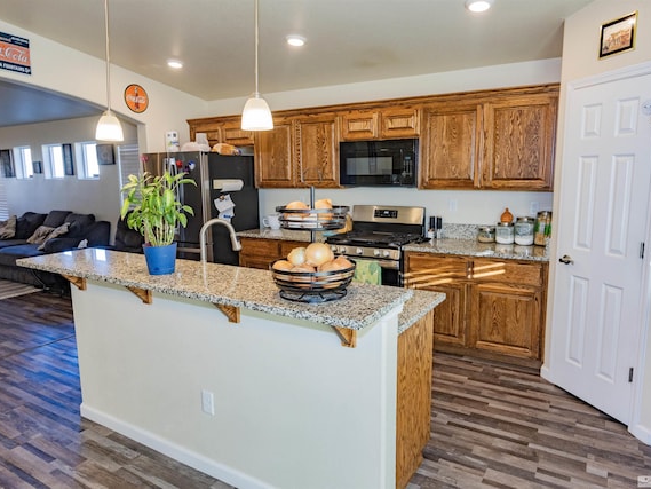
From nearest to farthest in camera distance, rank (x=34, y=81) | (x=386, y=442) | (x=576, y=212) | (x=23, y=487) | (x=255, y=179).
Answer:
(x=386, y=442) → (x=23, y=487) → (x=576, y=212) → (x=34, y=81) → (x=255, y=179)

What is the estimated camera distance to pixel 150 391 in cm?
251

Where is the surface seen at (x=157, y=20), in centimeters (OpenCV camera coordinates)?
(-127, -169, 338)

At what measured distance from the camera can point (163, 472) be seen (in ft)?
7.63

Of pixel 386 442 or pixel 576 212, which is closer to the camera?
pixel 386 442

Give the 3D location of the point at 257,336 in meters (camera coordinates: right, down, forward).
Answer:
(-0.31, 0.41, 2.03)

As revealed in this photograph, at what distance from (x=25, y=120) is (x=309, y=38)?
646 cm

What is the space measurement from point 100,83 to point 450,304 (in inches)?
153

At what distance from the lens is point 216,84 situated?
4898mm

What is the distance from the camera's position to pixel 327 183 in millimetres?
4520

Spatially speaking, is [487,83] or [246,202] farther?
[246,202]

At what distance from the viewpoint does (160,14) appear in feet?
10.7

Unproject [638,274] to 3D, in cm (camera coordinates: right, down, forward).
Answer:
(178, 17, 259)

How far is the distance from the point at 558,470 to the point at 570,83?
7.74 feet

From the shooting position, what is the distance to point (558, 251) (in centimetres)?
316

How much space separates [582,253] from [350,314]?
83.3 inches

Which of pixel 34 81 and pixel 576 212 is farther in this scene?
pixel 34 81

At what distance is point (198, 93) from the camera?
17.4 feet

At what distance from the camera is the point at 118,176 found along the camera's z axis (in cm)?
669

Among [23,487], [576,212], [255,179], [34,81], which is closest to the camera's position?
[23,487]

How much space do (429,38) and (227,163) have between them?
2369 mm

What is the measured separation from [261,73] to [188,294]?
308 cm

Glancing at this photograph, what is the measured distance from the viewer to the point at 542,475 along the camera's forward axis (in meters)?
2.26
